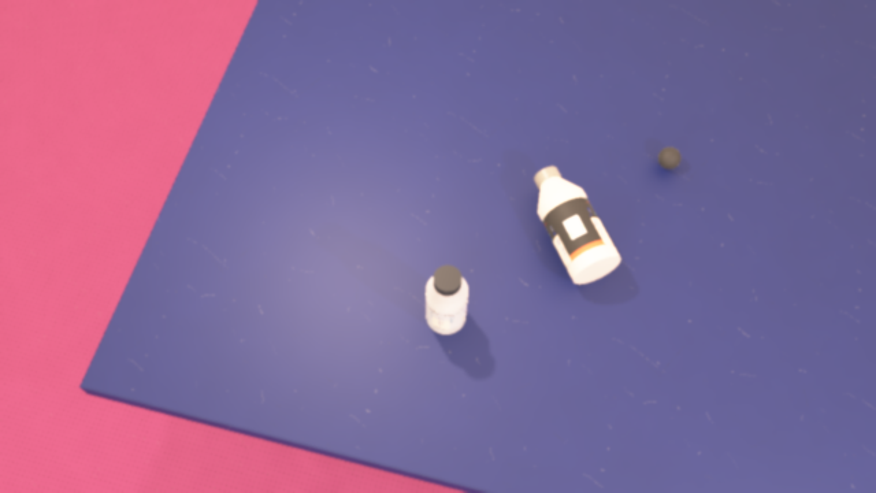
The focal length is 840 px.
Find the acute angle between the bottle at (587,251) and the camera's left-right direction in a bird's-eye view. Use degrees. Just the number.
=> 68
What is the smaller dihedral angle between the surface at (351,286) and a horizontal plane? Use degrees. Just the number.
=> 0
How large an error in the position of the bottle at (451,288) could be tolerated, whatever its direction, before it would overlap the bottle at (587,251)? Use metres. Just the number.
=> 0.12
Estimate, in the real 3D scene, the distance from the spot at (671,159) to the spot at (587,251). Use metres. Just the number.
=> 0.19
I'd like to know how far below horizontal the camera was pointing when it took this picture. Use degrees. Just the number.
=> 63
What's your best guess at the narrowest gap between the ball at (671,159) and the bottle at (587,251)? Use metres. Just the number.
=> 0.12
